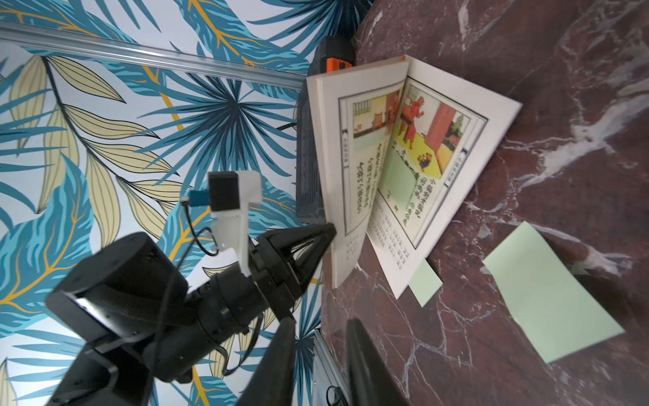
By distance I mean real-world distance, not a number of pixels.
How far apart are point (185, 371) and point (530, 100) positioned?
35.8cm

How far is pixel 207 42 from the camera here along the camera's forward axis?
1.861 feet

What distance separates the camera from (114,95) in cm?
58.5

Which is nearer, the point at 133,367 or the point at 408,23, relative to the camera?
the point at 133,367

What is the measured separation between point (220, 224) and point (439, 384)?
285 mm

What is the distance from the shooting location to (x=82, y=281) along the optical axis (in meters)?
0.158

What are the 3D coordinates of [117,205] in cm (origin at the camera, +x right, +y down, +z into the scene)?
(-51.6, 1.5, 58.3)

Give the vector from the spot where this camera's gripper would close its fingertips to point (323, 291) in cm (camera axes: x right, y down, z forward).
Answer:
(1.2, 20.0, 56.8)

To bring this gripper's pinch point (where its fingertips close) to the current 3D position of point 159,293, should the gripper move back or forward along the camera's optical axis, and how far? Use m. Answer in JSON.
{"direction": "forward", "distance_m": 0.083}

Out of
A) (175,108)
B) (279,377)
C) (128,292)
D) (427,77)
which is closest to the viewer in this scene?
(279,377)

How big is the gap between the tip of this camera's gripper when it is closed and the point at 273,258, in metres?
0.121

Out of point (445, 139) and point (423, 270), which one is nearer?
point (445, 139)

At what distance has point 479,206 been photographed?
0.701 ft

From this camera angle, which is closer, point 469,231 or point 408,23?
point 469,231

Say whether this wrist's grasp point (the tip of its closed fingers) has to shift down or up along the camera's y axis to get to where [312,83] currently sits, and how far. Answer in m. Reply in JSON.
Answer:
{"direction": "up", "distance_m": 0.145}

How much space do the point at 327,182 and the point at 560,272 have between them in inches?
7.56

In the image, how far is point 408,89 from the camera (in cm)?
27.0

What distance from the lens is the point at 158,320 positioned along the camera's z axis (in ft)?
0.577

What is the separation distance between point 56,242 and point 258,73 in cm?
64.4

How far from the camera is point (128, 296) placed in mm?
162

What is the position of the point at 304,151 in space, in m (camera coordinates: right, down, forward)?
(-0.039, -0.117, 0.602)

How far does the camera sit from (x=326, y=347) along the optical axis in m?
0.623

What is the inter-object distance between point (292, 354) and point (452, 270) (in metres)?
0.221

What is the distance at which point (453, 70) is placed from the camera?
244mm

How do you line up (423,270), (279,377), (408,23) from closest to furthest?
(279,377), (423,270), (408,23)

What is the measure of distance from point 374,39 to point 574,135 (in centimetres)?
35.5

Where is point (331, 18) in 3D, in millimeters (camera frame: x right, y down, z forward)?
(26, -354, 477)
